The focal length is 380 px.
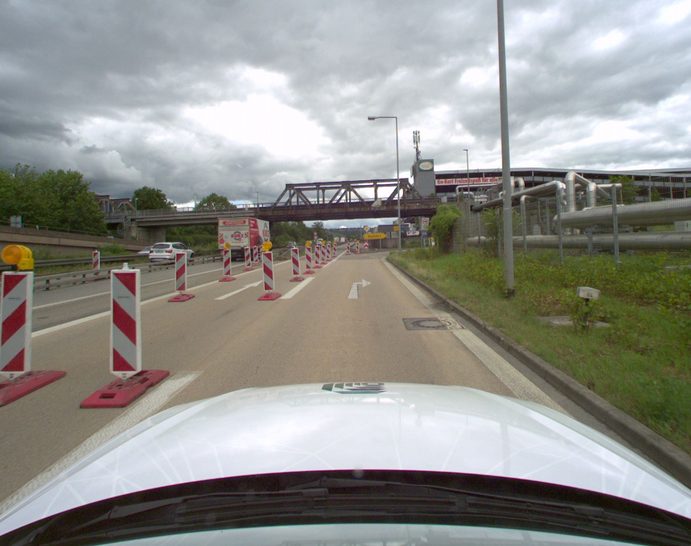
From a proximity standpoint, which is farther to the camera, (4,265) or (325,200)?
(325,200)

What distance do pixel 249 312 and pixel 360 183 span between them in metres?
58.7

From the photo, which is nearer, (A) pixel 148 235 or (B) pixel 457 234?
(B) pixel 457 234

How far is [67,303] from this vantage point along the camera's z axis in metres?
10.7

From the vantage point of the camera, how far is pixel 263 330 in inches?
265

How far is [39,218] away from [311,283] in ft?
160

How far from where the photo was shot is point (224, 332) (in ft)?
21.9

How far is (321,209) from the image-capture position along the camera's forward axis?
63.6m

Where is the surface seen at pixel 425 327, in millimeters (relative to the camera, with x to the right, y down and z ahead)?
(1389, 914, 6728)

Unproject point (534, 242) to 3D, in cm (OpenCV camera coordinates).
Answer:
(761, -124, 1528)

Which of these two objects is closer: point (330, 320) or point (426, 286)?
point (330, 320)

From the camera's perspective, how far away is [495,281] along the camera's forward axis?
8808mm

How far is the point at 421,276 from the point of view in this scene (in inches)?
555

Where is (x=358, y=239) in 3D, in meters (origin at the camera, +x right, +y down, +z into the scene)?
(1.57, -3.83, 42.74)

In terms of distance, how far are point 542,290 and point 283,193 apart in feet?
201

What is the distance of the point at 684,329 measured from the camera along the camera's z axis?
504 cm

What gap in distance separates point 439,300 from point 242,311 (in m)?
4.63

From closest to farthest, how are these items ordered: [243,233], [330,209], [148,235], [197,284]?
[197,284] → [243,233] → [330,209] → [148,235]

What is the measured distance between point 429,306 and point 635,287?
401 cm

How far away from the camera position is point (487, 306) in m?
7.57

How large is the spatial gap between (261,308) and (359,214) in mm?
59494

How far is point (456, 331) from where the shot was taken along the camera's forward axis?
20.8 feet

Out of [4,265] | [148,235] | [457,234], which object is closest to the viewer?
[4,265]
